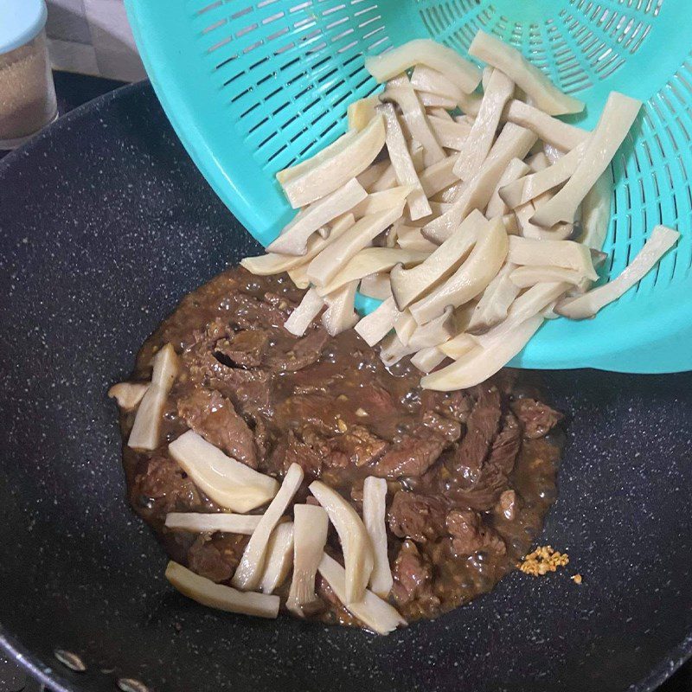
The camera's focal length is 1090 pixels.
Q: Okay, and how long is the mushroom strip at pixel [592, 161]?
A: 2.6 in, roughly.
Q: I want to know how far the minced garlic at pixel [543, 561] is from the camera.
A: 20.3 in or so.
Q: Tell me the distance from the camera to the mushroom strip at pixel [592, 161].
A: 18.6 in or so.
